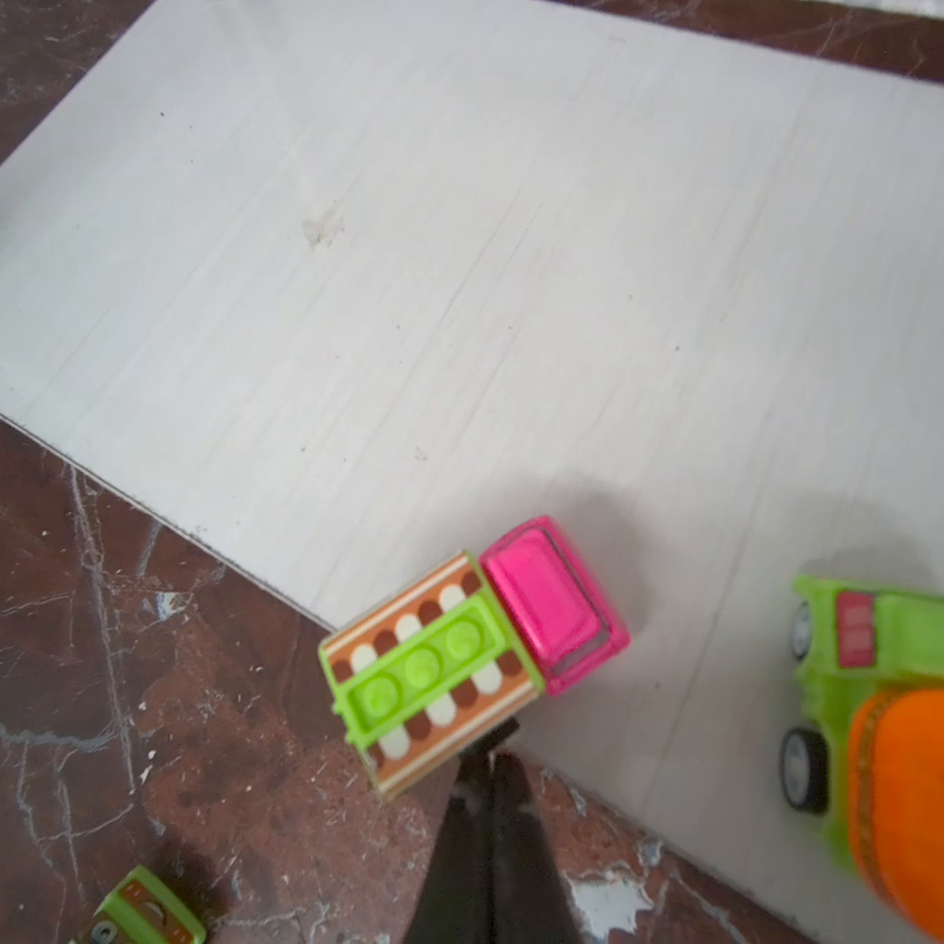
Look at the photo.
Let's figure out how wide the pink car is. Use cm. Reply in plain English.
The pink car: about 1.6 cm.

Can u tell how long the pink car is
Use cm. Reply in plain English.
2.6 cm.

